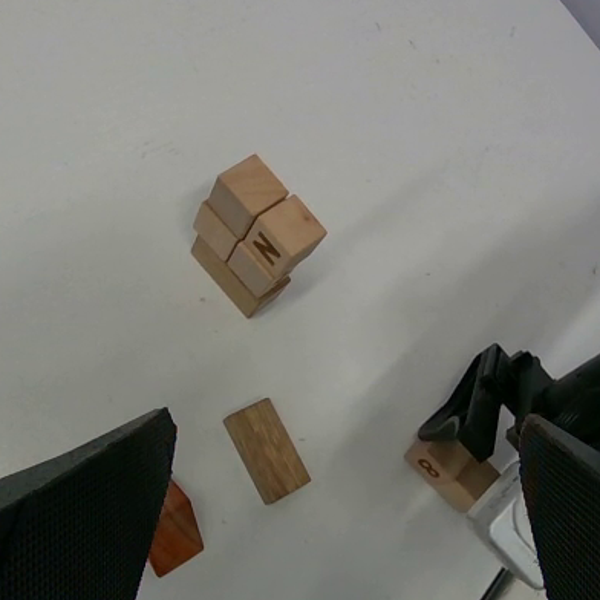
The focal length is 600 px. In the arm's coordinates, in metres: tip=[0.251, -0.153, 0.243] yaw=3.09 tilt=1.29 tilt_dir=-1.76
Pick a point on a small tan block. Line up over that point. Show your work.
Small tan block: at (248, 187)
Going straight down, the gripper lands at: (193, 512)
Gap right in the picture ≈ -0.002 m
Gap up in the picture ≈ 0.168 m
Picture right, in the arm's axes = (cos(yaw), sin(yaw)) = (cos(3.09), sin(3.09)) = (-0.999, 0.052)
Picture up, in the arm's axes = (-sin(yaw), cos(yaw)) = (-0.052, -0.999)
Move = gap right · picture right + gap up · picture up = -0.002 · (-0.999, 0.052) + 0.168 · (-0.052, -0.999) = (-0.007, -0.168) m
New position = tip + move = (0.251, -0.153) + (-0.007, -0.168) = (0.244, -0.321) m
Length of the move = √((-0.007)² + (-0.168)²) = 0.168 m
Already lined up (within 0.02 m)? 0.168 ≥ 0.02, so no
